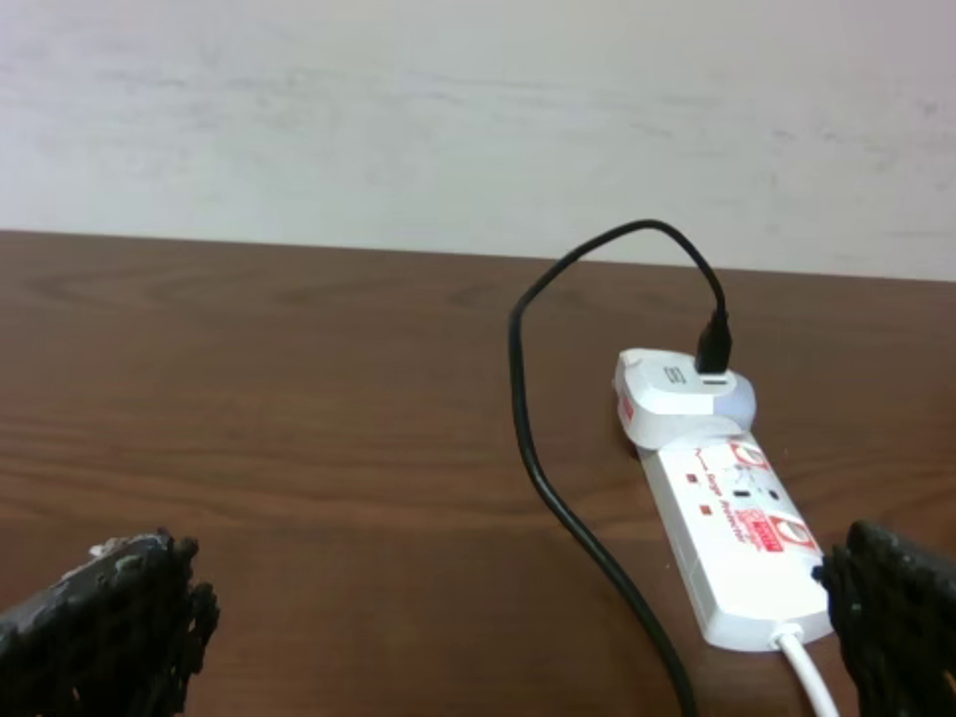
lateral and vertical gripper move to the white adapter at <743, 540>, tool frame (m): right by 0.113, then down by 0.129
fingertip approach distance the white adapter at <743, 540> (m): 0.163
